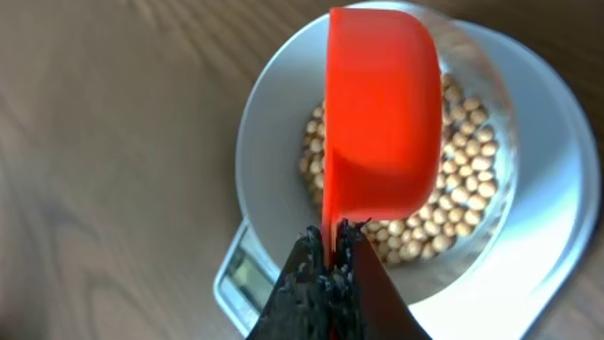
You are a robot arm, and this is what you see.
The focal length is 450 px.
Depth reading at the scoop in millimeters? 99 mm
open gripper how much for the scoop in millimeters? 26 mm
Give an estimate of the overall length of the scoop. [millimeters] 50 mm
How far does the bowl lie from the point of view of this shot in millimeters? 211 mm
